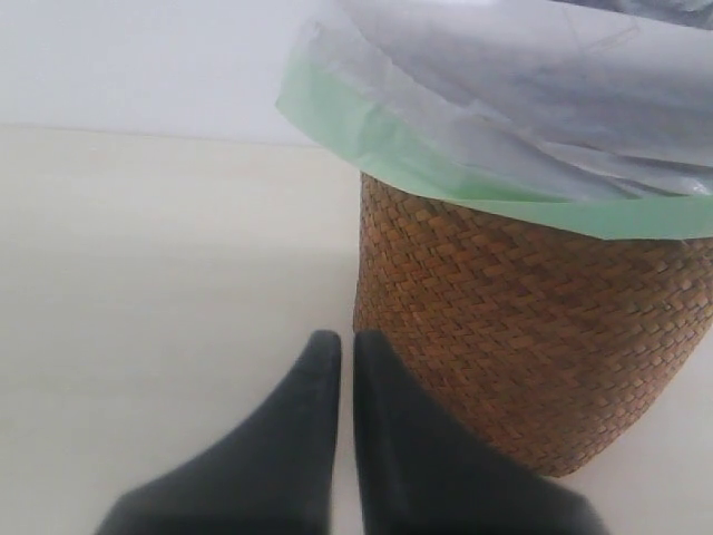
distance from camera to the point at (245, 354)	37.1 centimetres
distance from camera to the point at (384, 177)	21.7 centimetres
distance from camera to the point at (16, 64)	60.2 centimetres
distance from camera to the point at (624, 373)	24.7 centimetres
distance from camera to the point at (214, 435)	32.0 centimetres
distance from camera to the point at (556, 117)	17.4 centimetres
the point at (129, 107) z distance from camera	62.3 centimetres
